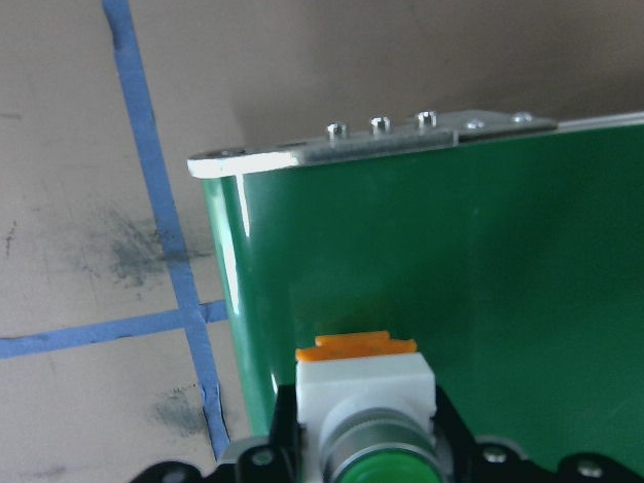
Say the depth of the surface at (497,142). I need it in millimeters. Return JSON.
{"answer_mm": 146}
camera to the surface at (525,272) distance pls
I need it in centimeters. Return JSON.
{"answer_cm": 16.0}
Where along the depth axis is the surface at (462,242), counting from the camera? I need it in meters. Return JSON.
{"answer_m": 0.155}
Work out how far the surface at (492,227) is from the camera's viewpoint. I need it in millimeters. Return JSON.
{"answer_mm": 154}
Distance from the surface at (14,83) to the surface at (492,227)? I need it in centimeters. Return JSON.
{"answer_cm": 19.5}
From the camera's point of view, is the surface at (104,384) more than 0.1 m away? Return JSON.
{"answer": true}
